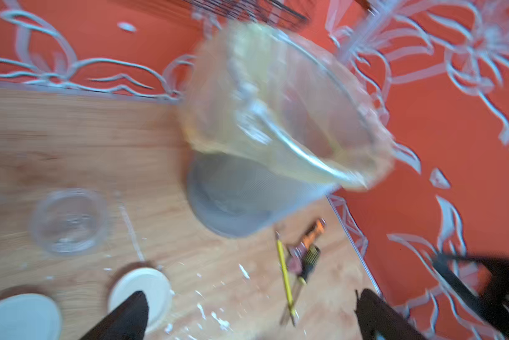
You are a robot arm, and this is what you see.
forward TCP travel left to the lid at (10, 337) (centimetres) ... 7.3
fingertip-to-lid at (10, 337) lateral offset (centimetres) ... left: 26.5
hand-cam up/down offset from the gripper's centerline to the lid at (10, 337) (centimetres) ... down: 16.0
